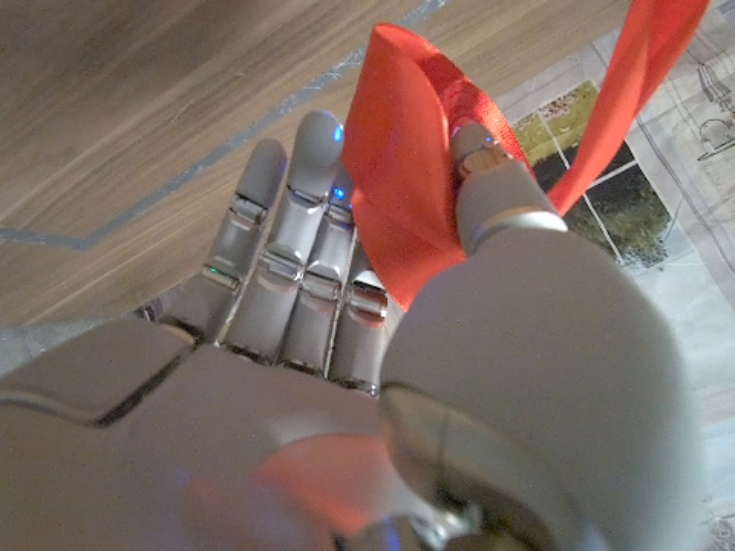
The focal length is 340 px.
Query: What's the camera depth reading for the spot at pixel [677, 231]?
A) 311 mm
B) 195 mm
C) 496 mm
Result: C
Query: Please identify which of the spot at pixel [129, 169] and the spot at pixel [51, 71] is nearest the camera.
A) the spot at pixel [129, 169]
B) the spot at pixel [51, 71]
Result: B
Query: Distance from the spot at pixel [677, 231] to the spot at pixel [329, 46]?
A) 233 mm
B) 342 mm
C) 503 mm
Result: C
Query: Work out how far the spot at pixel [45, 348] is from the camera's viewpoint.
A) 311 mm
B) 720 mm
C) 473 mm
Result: C
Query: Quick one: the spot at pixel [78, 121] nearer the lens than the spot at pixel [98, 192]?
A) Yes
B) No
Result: A
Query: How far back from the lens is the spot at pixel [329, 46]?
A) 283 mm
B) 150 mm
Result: A
